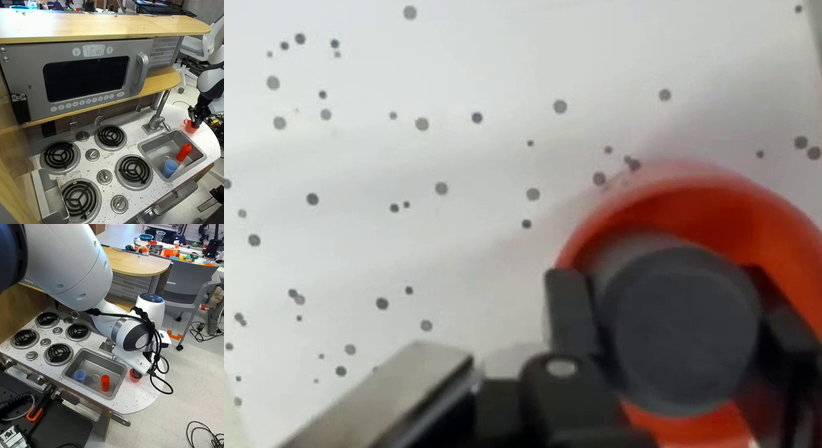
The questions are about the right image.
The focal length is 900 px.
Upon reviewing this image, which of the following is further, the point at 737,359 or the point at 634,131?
the point at 634,131

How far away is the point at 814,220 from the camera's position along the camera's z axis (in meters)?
0.197

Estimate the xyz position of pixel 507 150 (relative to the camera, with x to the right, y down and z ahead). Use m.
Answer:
(-0.004, -0.017, 0.204)

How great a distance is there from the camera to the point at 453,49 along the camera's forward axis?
0.199 metres

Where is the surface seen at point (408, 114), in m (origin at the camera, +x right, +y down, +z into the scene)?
(-0.026, -0.025, 0.205)

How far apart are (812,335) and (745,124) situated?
65 millimetres

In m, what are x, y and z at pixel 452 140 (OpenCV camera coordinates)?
(-0.016, -0.019, 0.205)

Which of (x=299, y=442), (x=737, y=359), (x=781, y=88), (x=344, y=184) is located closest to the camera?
(x=299, y=442)

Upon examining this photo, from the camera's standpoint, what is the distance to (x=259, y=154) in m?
0.211

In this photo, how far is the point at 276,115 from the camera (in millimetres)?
209

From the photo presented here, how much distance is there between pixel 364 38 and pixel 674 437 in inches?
4.28

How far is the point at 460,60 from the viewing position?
20.0cm

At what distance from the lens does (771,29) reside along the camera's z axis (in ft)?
0.614

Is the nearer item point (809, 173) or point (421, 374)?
point (421, 374)

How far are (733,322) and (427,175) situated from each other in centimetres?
8.6

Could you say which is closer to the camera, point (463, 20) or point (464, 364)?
point (464, 364)

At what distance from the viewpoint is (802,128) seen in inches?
7.54

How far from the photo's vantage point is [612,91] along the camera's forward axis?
0.646 feet

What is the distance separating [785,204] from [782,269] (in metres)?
0.014

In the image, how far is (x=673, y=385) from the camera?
0.151 m

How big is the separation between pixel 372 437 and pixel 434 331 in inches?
4.33

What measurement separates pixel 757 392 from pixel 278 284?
12.0 centimetres

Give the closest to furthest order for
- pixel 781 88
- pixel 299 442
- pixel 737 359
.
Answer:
pixel 299 442, pixel 737 359, pixel 781 88
